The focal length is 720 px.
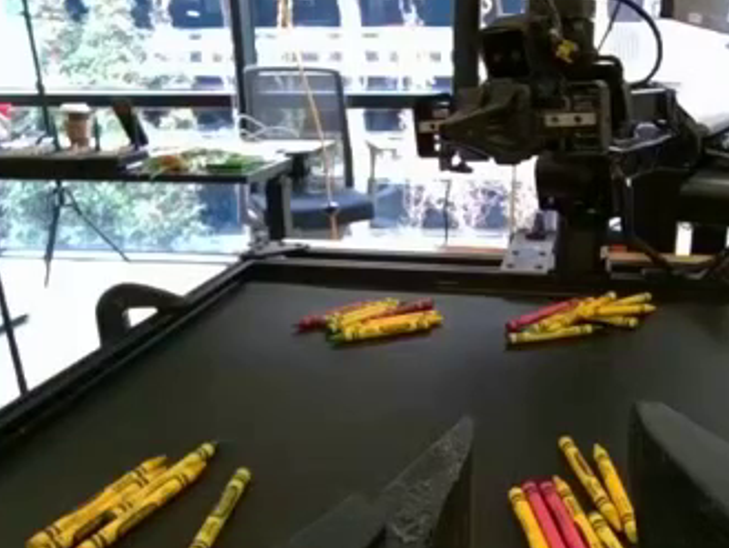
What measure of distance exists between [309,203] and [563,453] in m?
2.166

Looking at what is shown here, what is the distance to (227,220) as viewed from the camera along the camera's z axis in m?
3.131

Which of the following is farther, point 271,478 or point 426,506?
point 271,478

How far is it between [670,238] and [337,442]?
0.685 meters

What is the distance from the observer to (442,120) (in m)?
0.609

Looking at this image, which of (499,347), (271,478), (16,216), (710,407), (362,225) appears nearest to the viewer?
(271,478)

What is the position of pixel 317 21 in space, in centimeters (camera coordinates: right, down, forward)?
(-16.6, -97.1, 287.8)

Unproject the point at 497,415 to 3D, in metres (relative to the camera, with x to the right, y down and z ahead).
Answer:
(0.093, 0.099, 0.487)

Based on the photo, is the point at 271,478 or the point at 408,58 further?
the point at 408,58

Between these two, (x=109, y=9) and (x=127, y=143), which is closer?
(x=127, y=143)

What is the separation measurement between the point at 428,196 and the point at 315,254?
79.42 inches

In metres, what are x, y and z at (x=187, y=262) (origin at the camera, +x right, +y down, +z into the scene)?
(-0.723, -0.041, 3.147)

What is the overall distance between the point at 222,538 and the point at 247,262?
0.467 metres

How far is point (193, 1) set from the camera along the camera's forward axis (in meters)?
2.949

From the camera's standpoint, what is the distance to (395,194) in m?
2.856

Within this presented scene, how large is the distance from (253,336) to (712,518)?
0.600m

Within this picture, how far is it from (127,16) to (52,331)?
126.0 centimetres

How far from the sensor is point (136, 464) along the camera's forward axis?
456 mm

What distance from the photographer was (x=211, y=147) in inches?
93.68

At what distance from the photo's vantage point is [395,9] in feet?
9.216

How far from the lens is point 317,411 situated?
1.673 feet

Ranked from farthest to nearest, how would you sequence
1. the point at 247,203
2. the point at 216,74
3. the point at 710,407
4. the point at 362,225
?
the point at 216,74 > the point at 362,225 > the point at 247,203 > the point at 710,407

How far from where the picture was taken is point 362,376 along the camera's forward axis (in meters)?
0.562
